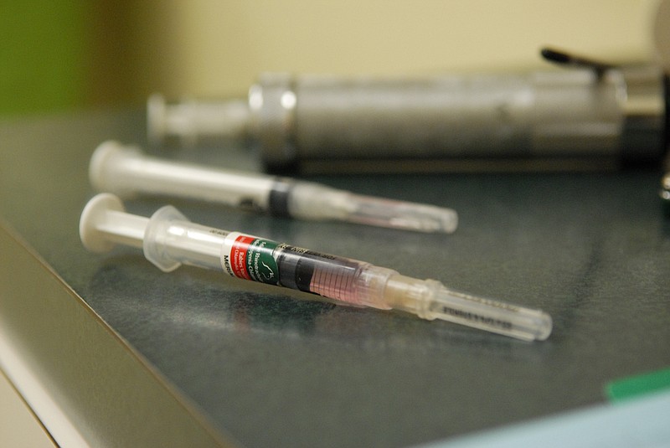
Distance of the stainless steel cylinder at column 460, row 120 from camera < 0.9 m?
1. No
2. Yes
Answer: 2. Yes
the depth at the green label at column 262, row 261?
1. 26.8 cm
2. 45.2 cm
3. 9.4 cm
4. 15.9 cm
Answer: 1. 26.8 cm
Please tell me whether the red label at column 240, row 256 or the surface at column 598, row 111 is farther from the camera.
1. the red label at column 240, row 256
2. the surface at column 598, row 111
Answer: 2. the surface at column 598, row 111
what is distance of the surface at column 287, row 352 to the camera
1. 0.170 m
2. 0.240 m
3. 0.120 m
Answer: 2. 0.240 m
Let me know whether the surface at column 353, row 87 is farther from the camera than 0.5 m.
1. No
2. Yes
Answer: 1. No
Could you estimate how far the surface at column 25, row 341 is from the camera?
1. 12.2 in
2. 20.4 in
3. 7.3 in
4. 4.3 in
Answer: 1. 12.2 in
